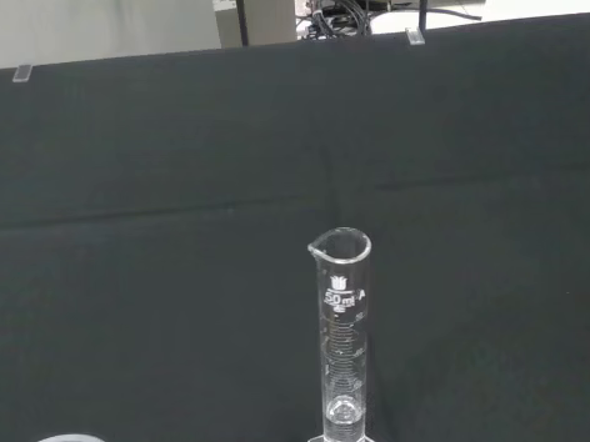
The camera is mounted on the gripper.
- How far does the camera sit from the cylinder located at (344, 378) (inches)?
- approx. 17.0 inches
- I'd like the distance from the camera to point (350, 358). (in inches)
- approx. 16.6 inches
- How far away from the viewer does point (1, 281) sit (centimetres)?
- approx. 66.6 centimetres
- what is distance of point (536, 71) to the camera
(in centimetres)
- approx. 91.8 centimetres
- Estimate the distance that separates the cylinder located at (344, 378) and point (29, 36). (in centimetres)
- approx. 163.7 centimetres
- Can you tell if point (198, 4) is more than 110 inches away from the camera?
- no
